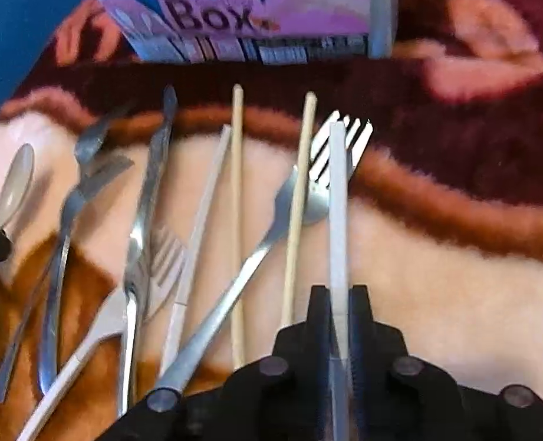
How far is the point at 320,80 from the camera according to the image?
177 millimetres

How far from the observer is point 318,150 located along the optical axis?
0.511ft

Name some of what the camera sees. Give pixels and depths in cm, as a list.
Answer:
- white chopstick (338, 209): 13.7 cm
- blanket (512, 298): 11.0 cm

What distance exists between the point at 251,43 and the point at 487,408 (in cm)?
19.6

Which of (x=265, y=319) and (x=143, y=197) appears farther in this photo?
(x=143, y=197)

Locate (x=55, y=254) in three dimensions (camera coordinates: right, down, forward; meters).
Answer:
(-0.122, 0.020, 0.176)

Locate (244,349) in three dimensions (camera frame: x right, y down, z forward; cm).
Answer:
(-1.2, 4.9, 13.3)

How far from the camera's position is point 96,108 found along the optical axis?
227 mm

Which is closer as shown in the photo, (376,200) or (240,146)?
(376,200)

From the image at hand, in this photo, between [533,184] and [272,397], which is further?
[533,184]

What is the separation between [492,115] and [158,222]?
16.6 centimetres

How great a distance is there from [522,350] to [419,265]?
0.171ft

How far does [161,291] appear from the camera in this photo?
0.503 ft

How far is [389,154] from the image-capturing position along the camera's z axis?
14.8 cm

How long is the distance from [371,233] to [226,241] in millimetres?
61

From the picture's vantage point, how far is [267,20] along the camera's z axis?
0.163 meters

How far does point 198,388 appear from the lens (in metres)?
0.131

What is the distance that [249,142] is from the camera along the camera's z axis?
171mm
